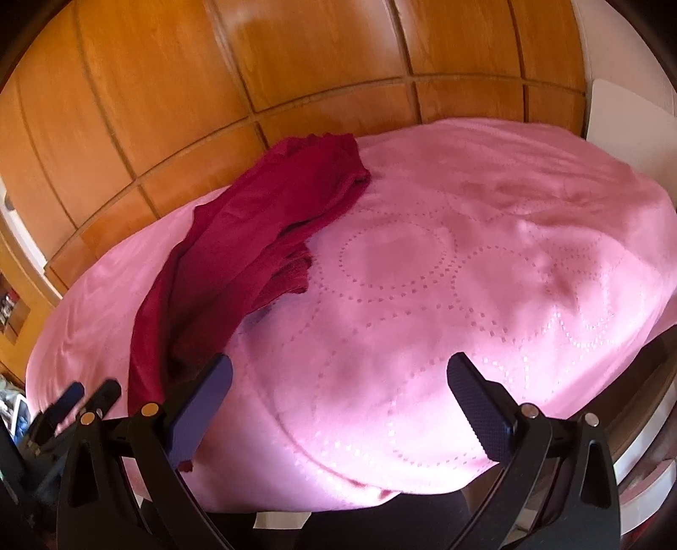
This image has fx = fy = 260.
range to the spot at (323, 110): 0.475 m
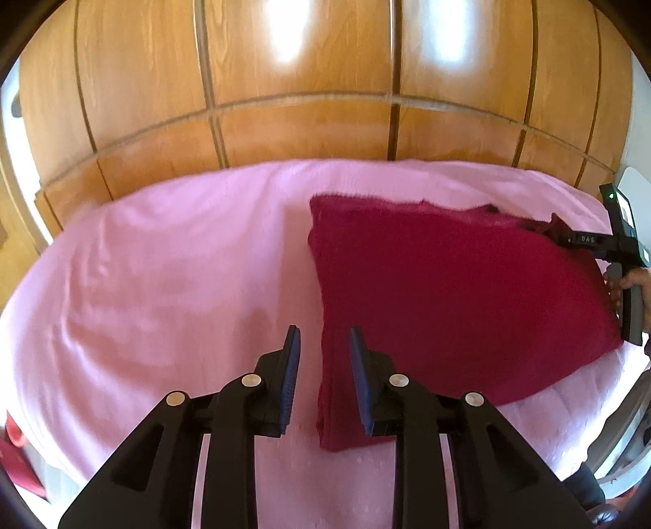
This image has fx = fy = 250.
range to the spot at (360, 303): 0.190 m
